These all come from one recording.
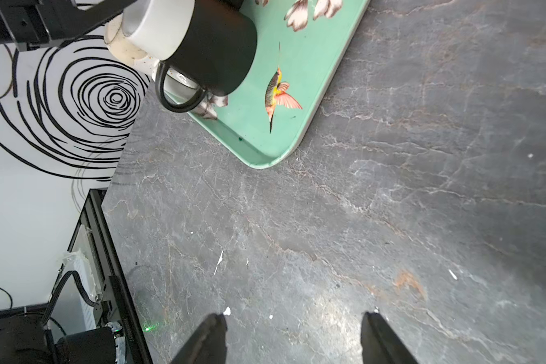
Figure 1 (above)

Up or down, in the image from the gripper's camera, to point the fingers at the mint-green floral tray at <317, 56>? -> up
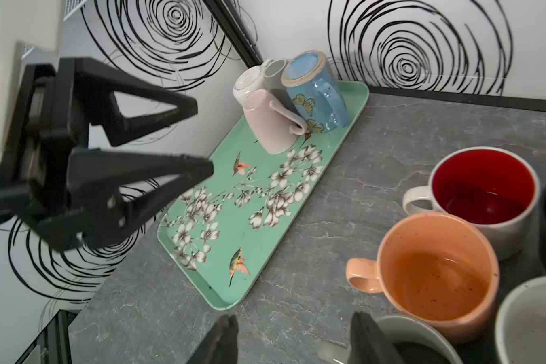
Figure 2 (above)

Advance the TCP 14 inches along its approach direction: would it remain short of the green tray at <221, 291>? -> nope
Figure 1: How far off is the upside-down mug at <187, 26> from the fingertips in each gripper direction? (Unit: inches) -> left 3.5; up 3.4; forward 8.1
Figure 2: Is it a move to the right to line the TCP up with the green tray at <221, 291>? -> nope
